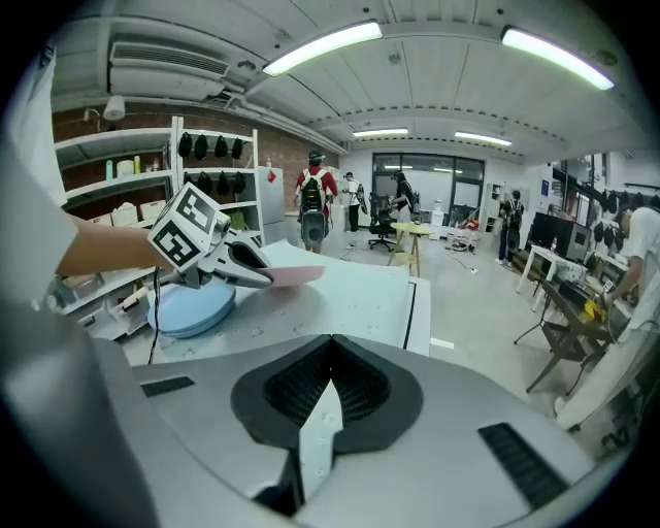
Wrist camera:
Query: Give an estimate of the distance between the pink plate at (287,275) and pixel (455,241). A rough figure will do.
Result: 4.9 m.
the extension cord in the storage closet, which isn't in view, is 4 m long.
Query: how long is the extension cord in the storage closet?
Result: the extension cord in the storage closet is 4 m long.
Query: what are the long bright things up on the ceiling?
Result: fluorescent-style lights
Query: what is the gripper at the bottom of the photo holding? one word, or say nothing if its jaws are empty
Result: nothing
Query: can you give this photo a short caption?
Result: people working in a busy robotics workshop
